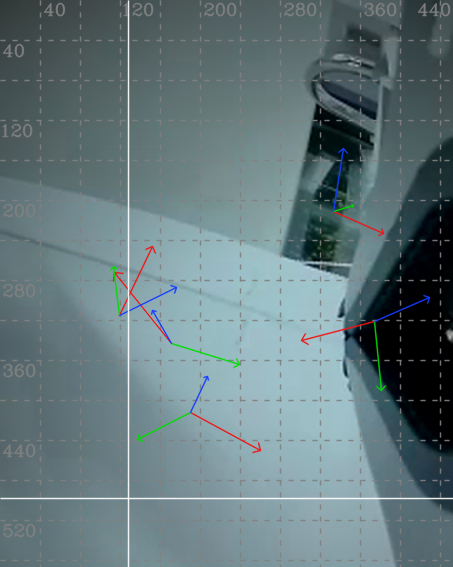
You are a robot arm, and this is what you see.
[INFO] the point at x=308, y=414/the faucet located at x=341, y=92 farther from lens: The faucet located at x=341, y=92
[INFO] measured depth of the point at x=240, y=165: 28.1 inches
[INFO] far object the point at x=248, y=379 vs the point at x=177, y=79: The point at x=177, y=79
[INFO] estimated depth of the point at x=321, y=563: 12.7 inches
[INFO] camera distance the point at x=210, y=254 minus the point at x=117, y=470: 4.4 inches
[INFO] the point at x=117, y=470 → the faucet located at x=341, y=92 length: 24.4 inches
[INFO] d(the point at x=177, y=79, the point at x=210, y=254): 24.5 inches
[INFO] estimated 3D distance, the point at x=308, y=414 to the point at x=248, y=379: 3.8 inches
